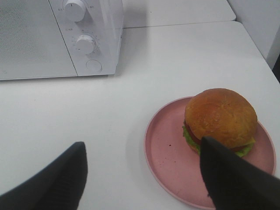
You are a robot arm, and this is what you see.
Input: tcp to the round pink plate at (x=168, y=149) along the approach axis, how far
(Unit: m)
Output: ~0.230 meters
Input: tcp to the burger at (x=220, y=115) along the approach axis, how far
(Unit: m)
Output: ~0.182 meters
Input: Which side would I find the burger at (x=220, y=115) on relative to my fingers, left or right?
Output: right
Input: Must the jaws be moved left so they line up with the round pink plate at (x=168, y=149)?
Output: no
